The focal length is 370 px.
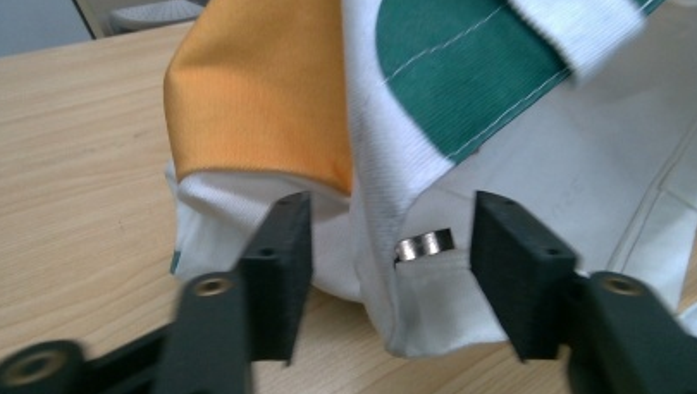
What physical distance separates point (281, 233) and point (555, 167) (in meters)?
0.216

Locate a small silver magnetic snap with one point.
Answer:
[425, 245]

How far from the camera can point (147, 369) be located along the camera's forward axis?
2.52 inches

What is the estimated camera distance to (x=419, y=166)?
0.085 meters

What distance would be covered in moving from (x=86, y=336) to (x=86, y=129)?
190 mm

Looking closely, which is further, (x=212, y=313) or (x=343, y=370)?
(x=343, y=370)

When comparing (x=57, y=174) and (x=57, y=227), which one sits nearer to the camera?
(x=57, y=227)

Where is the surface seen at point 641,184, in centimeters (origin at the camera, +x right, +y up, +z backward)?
(19.9, 0.8, -24.9)

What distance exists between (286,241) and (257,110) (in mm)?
87

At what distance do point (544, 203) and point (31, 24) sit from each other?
58.20 inches

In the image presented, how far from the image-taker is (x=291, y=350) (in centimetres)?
8.0

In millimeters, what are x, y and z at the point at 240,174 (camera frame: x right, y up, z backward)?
(-42, 9, -145)

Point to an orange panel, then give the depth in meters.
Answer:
(255, 97), 0.152 meters

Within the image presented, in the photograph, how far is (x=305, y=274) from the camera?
3.69 inches

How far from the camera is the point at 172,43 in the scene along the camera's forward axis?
41.9 cm

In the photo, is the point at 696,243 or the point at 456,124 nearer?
the point at 456,124

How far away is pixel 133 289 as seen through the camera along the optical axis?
0.697 ft

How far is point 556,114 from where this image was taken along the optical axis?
245mm

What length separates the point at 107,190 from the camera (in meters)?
0.265
